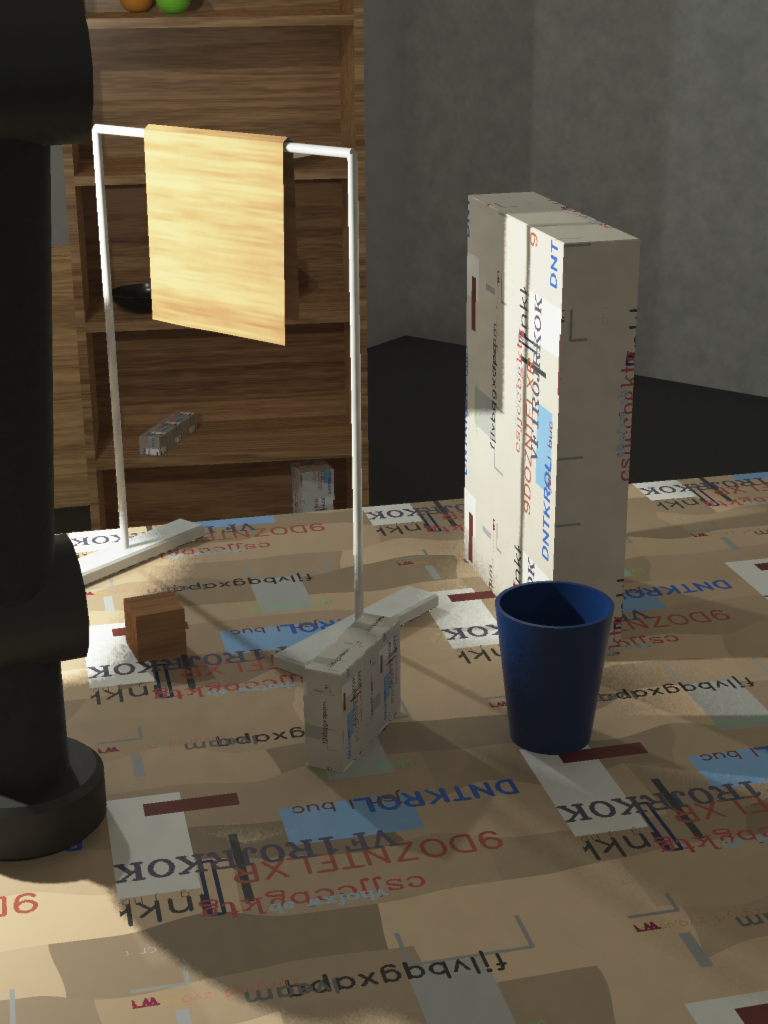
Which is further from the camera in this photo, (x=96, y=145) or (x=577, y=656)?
(x=96, y=145)

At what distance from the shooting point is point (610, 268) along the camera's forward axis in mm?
1050

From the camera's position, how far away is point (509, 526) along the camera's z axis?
1.204m

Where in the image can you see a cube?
(155, 626)

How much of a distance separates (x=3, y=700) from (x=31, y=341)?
22.5cm

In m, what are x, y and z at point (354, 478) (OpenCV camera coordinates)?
(-0.021, -0.024, 1.140)

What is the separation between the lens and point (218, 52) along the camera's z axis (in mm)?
3057

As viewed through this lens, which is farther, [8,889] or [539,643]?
[539,643]

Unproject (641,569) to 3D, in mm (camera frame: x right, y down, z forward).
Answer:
(213, 48, 1307)

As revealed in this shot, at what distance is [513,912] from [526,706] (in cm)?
18.0

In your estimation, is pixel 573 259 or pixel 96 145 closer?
pixel 573 259

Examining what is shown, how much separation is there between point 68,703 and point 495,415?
1.272 feet

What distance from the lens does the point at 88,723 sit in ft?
3.477

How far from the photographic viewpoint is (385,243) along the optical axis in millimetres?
5010

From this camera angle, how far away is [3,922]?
847 mm

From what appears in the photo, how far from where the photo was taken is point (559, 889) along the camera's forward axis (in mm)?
873

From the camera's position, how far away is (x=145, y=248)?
3166 millimetres

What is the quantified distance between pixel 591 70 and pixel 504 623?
3814 millimetres
